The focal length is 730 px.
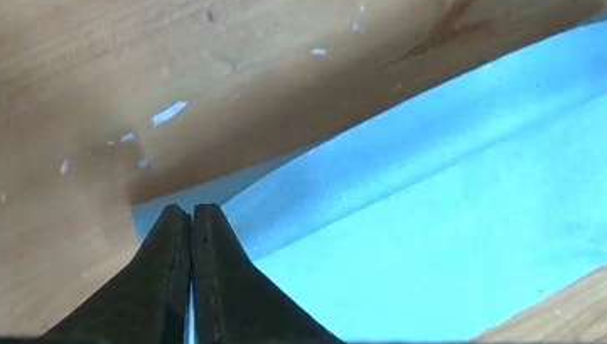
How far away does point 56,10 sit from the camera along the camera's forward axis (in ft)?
0.465

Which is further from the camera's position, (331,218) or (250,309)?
(331,218)

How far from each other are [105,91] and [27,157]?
0.022m

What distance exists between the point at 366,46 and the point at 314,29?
0.60 inches

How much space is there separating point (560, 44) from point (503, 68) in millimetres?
14

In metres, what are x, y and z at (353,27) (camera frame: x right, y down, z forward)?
(0.011, -0.034, 0.174)

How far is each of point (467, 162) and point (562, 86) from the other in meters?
0.033

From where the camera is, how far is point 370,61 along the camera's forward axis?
0.180 m

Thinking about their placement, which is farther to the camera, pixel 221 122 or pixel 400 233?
pixel 400 233

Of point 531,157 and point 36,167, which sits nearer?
point 36,167

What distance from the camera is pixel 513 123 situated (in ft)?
0.607

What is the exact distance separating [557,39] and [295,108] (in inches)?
2.45

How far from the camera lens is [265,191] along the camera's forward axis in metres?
0.162

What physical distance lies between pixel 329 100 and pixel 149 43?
0.048 metres

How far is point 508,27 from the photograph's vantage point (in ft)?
0.636

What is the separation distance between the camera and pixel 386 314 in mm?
217

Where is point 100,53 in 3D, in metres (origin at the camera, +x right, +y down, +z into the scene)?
(-0.043, -0.025, 0.150)

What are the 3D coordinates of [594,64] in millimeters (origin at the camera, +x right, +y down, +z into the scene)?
(68, -26, 181)

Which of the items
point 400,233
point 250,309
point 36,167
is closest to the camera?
point 250,309

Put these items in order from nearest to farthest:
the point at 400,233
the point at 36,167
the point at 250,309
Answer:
the point at 250,309 → the point at 36,167 → the point at 400,233

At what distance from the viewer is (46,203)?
0.159 meters

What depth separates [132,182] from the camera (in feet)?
0.545

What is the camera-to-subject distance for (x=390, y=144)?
172 millimetres
